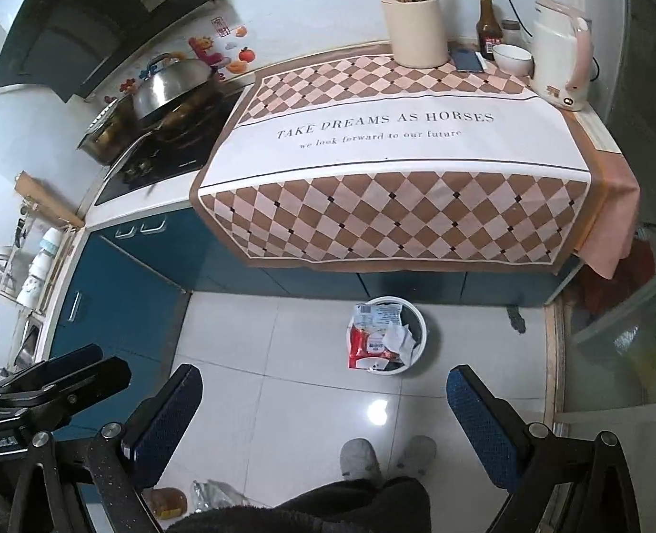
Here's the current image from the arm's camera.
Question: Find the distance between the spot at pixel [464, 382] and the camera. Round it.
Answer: 10 cm

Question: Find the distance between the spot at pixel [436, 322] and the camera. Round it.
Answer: 110 cm

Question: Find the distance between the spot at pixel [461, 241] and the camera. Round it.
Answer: 60 cm

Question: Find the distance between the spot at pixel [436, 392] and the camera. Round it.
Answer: 98 cm

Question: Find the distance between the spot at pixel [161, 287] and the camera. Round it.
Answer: 136 cm

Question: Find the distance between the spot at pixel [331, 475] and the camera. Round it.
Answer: 94 cm

